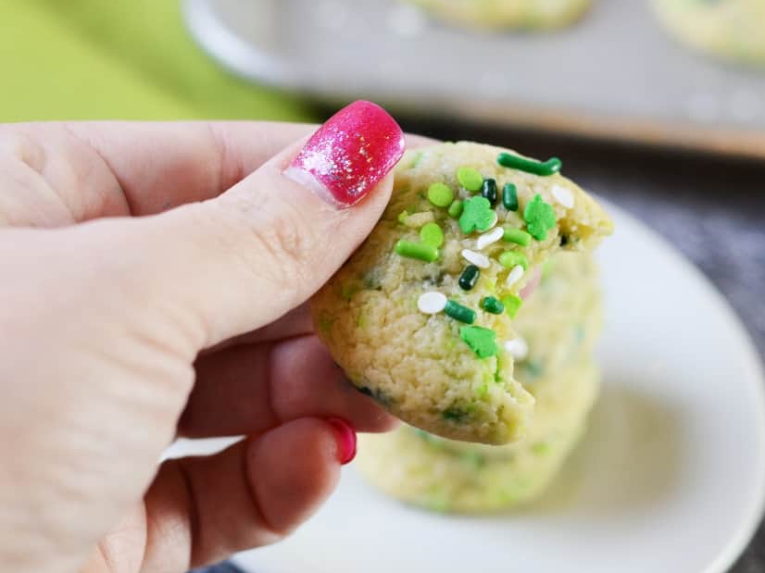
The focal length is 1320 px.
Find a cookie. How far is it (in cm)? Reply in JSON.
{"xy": [452, 287], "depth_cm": 20.0}
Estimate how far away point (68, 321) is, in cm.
17.1
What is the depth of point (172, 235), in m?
0.178
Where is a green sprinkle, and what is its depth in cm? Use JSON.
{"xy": [530, 164], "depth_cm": 20.8}
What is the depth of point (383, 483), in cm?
26.6
